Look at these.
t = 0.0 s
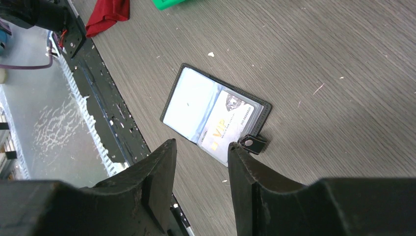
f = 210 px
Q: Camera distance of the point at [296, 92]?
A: 0.253 m
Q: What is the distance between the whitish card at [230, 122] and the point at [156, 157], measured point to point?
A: 0.183 m
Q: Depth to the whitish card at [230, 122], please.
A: 0.283 m
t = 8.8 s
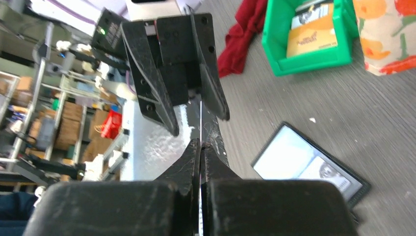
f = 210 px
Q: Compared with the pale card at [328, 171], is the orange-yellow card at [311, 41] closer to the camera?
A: no
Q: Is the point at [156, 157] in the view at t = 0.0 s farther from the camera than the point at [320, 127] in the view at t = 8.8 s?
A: no
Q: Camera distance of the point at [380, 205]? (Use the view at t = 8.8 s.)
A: 0.250 m
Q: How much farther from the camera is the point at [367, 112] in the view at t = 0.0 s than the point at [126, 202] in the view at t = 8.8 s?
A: 0.185 m
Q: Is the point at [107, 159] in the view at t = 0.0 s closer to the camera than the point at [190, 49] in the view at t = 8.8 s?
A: no
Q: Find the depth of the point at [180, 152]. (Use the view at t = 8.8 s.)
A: 0.591 m
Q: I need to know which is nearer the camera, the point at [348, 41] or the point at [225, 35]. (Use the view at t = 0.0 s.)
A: the point at [348, 41]
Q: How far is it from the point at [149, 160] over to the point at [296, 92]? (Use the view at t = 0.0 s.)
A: 0.208 m
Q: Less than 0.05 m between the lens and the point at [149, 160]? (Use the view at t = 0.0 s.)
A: no
